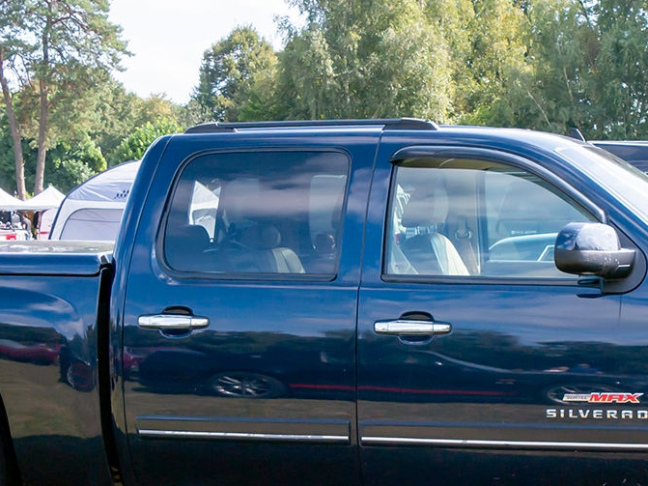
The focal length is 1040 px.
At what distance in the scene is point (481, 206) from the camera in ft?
13.7

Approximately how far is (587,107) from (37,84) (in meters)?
29.7

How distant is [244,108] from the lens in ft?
234

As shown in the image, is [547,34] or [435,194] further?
[547,34]

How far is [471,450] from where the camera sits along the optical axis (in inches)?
157

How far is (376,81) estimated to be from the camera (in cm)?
4720

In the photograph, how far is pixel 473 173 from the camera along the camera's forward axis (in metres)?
4.24

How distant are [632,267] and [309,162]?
143 centimetres

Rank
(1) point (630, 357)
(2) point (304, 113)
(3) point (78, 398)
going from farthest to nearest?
(2) point (304, 113) > (3) point (78, 398) > (1) point (630, 357)

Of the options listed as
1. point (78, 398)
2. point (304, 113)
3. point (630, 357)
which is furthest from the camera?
point (304, 113)

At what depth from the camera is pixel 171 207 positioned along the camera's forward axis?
178 inches

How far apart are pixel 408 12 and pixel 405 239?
44530 mm

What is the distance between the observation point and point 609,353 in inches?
150

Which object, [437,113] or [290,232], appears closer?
[290,232]

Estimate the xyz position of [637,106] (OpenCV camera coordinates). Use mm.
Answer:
(14572, -6330, 47386)

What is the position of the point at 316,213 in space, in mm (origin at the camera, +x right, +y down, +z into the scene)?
(-29, -125, 4361)

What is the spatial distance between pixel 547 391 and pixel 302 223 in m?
1.24

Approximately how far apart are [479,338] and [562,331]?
0.31 m

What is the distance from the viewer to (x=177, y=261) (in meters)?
4.45

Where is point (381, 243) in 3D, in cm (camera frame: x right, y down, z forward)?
(24, 0, 419)

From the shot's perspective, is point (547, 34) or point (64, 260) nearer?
point (64, 260)

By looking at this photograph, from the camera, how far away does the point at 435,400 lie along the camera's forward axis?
399 cm

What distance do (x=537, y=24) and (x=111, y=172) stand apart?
39.3 metres
